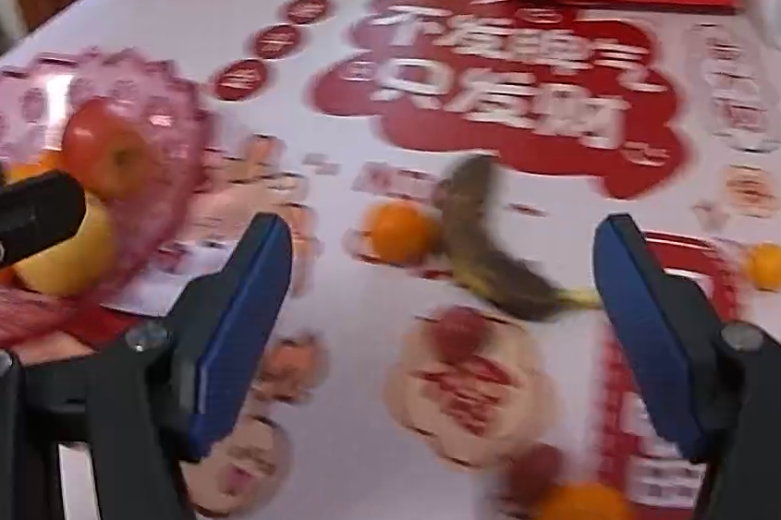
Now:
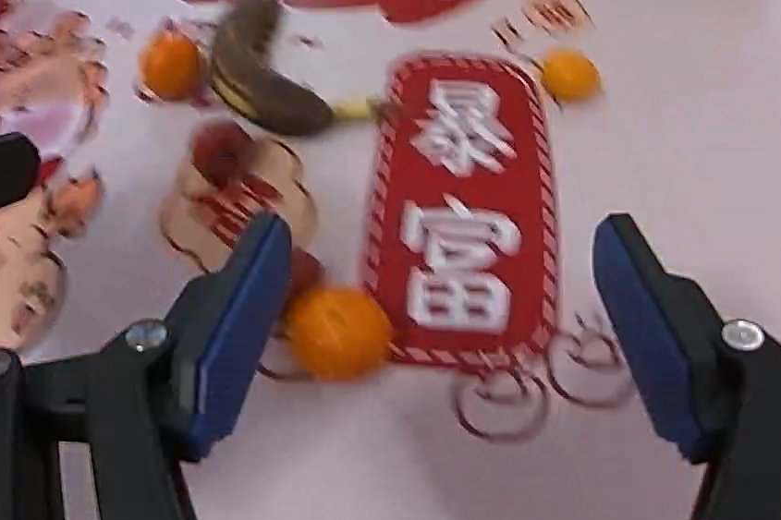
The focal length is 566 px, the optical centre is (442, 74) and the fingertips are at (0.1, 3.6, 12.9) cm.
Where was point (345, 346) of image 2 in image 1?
out of view
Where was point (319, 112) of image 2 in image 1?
[546, 293]
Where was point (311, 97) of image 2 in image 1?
[540, 277]
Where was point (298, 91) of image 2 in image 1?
[527, 270]
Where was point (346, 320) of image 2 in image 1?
[579, 504]
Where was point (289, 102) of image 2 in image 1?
[519, 280]
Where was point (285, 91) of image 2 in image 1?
[514, 269]
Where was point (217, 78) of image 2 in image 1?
[447, 250]
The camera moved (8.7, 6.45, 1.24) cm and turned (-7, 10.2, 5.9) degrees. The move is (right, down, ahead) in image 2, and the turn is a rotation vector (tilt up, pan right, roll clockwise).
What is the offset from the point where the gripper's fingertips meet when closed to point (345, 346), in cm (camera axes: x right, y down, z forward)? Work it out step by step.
Match in image 1: out of view, so can't triangulate
Depth ≈ 19.3 cm
Right of the camera ≈ -3.6 cm
Down from the camera ≈ 10.2 cm
From the fingertips = (right, down, depth) − fingertips = (-3.6, 10.2, 19.3) − (0.1, 3.6, 12.9) = (-3.7, 6.6, 6.4) cm
Between the fingers? no
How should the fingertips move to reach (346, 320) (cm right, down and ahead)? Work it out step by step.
Match in image 1: (579, 504)
Lens distortion: too large to triangulate
Depth ≈ 19.8 cm
Right of the camera ≈ -3.7 cm
Down from the camera ≈ 9.3 cm
From the fingertips = (right, down, depth) − fingertips = (-3.7, 9.3, 19.8) − (0.1, 3.6, 12.9) = (-3.8, 5.7, 6.9) cm
Between the fingers? no
